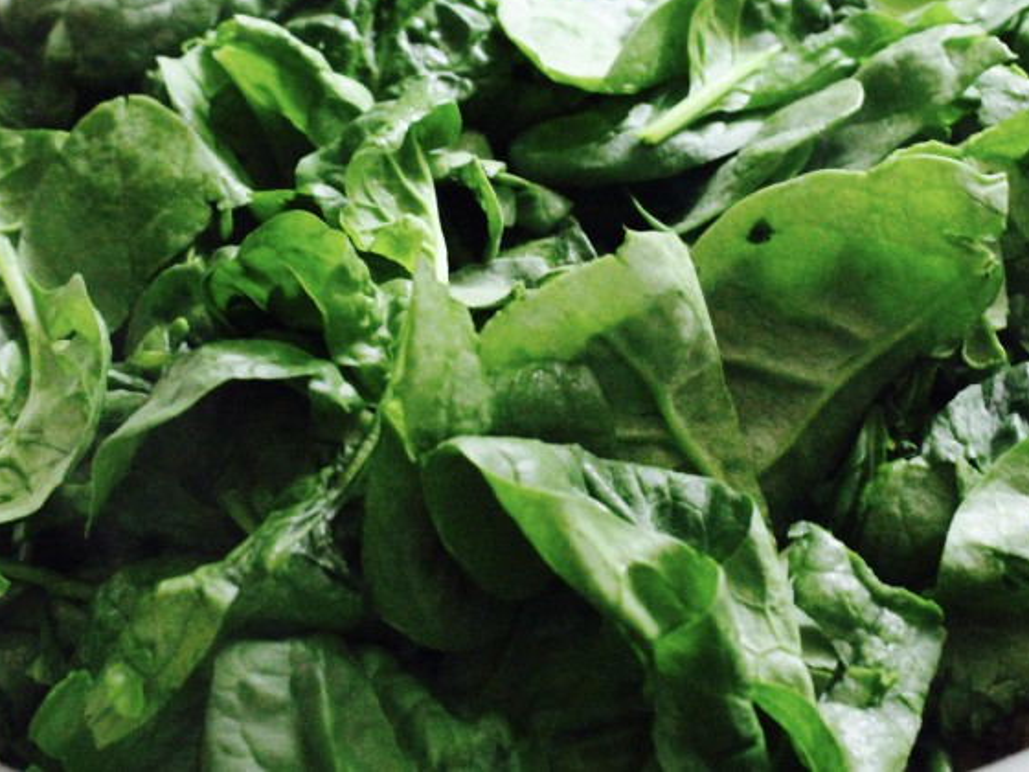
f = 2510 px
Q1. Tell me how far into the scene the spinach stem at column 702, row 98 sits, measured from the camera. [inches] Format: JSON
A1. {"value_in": 16.8}

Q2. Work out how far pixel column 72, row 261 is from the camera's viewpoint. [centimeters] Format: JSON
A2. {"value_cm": 42.6}

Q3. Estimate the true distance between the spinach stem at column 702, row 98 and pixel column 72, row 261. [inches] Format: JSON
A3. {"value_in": 4.3}

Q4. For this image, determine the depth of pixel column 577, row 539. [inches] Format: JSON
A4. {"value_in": 14.1}

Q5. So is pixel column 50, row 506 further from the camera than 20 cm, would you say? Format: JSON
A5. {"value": true}

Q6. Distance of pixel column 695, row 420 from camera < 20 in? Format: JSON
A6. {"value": true}

